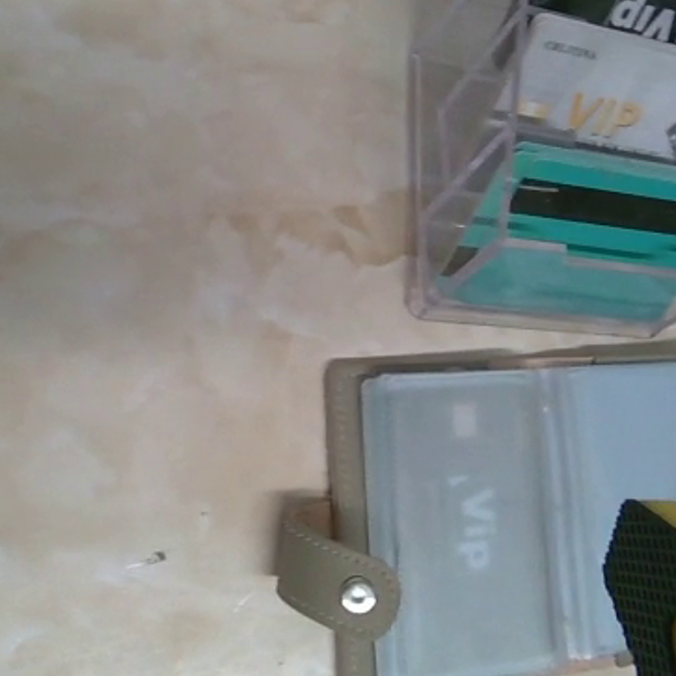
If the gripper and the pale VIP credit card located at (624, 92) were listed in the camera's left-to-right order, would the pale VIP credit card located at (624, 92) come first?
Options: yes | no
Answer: no
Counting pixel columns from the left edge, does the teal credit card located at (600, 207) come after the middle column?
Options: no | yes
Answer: yes
